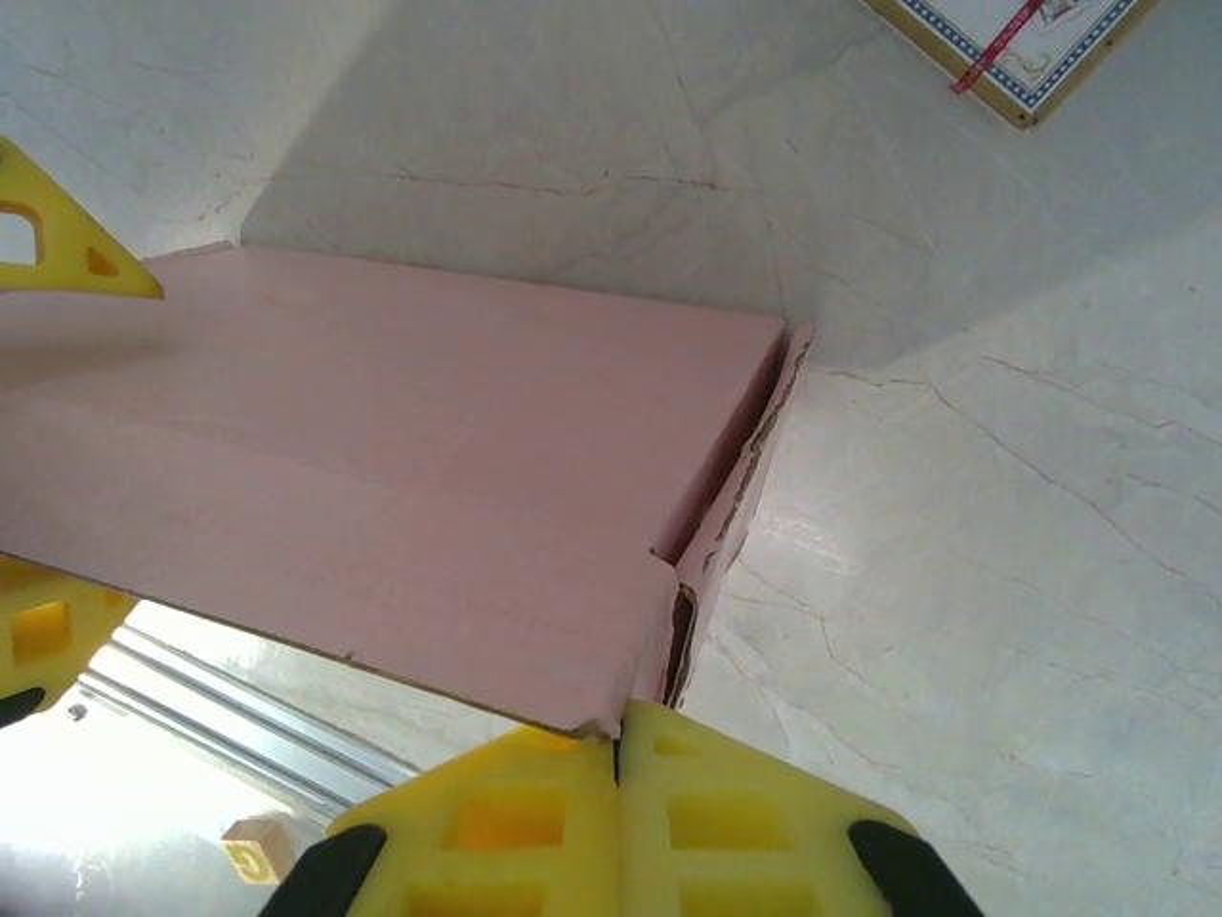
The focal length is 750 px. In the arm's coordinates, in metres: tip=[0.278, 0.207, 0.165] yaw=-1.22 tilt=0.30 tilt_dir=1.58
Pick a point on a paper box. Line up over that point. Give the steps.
Paper box: at (384, 497)
Going straight down, the gripper lands at: (636, 688)
Error right in the image ≈ -0.041 m
Error up in the image ≈ 0.021 m
Image right, in the arm's axes = (cos(yaw), sin(yaw)) = (cos(-1.22), sin(-1.22)) = (0.344, -0.939)
Image up, in the arm's axes = (-sin(yaw), cos(yaw)) = (0.939, 0.344)
Move = error right * image right + error up * image up = -0.041 * (0.344, -0.939) + 0.021 * (0.939, 0.344) = (0.006, 0.046) m
Target = tip + move = (0.278, 0.207) + (0.006, 0.046) = (0.284, 0.253) m
Length of the move = sqrt(0.006^2 + 0.046^2) = 0.046 m
Lined up already (within 0.02 m)? 0.046 >= 0.02, so no
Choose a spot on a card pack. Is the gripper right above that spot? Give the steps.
Card pack: at (1012, 46)
Going straight down, the gripper lands at: (636, 688)
Error right in the image ≈ 0.054 m
Error up in the image ≈ 0.092 m
Image right, in the arm's axes = (cos(yaw), sin(yaw)) = (cos(-1.22), sin(-1.22)) = (0.344, -0.939)
Image up, in the arm's axes = (-sin(yaw), cos(yaw)) = (0.939, 0.344)
Move = error right * image right + error up * image up = 0.054 * (0.344, -0.939) + 0.092 * (0.939, 0.344) = (0.105, -0.019) m
Target = tip + move = (0.278, 0.207) + (0.105, -0.019) = (0.383, 0.188) m
Length of the move = sqrt(0.105^2 + (-0.019)^2) = 0.107 m
Lined up (within 0.02 m)? 0.107 >= 0.02, so no
